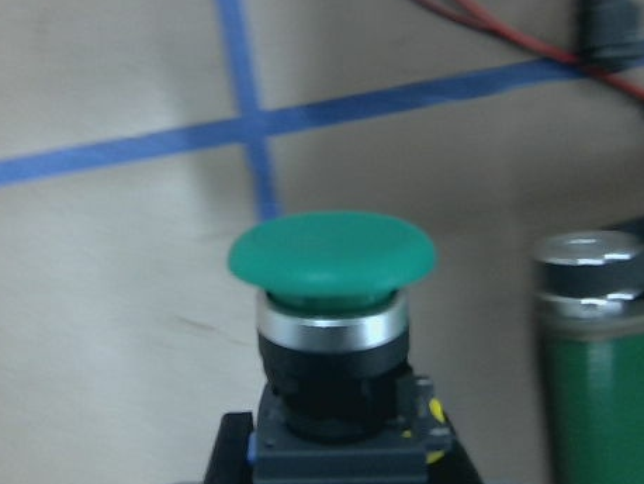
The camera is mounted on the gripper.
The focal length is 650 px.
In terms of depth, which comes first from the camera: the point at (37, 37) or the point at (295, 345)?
The point at (295, 345)
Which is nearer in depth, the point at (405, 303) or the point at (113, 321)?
The point at (405, 303)
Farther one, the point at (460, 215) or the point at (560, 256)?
The point at (460, 215)
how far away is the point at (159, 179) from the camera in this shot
25.1 cm
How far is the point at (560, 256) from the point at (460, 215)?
6.4 cm
